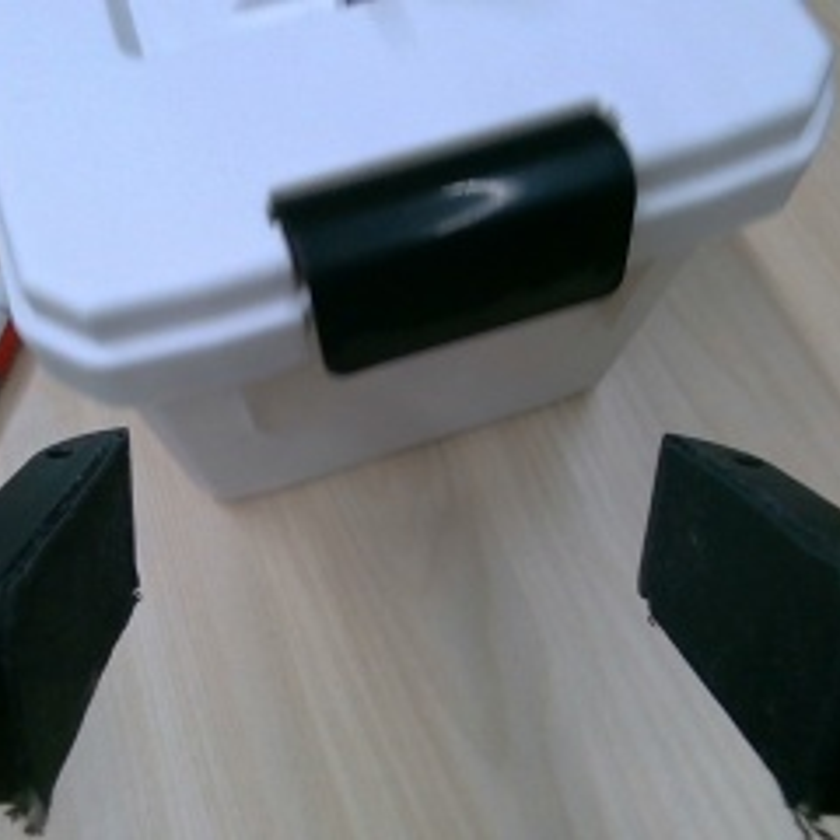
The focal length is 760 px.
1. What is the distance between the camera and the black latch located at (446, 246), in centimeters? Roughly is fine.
About 15 cm.
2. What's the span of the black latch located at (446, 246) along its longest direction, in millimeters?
About 66 mm.
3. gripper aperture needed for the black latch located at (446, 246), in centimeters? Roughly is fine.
About 3 cm.
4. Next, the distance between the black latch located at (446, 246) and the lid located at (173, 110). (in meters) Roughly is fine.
About 0.06 m.
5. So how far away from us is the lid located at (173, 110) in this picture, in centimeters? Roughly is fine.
About 16 cm.
